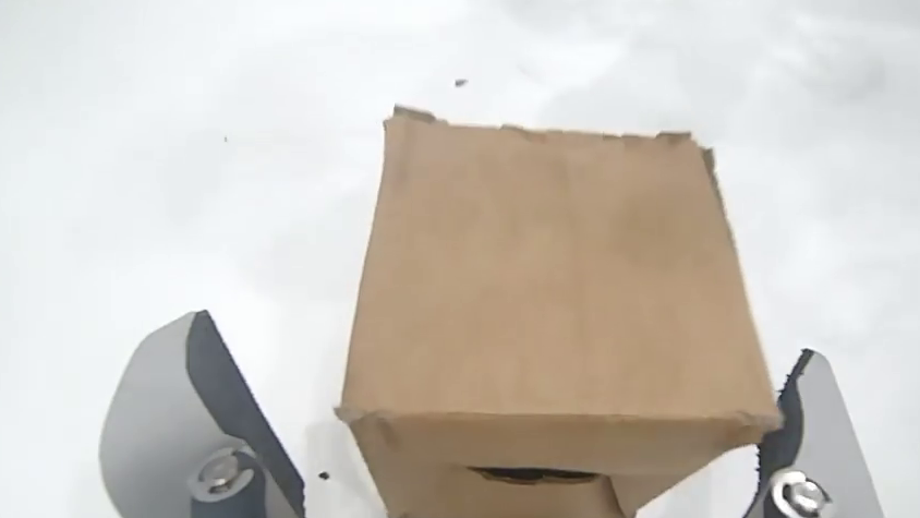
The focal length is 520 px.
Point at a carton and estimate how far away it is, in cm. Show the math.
Location: (554, 311)
Endpoints: (355, 309), (761, 347)
Size in pixels = √((761 - 355)² + (347 - 309)²) = 408 px
True size ≈ 7.6 cm
Distance from the camera = focal length × true size / size in pixels = 520 × 7.6 / 408 = 9.7 cm
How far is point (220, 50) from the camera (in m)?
0.250
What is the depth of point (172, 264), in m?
0.191
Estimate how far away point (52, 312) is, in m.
0.177
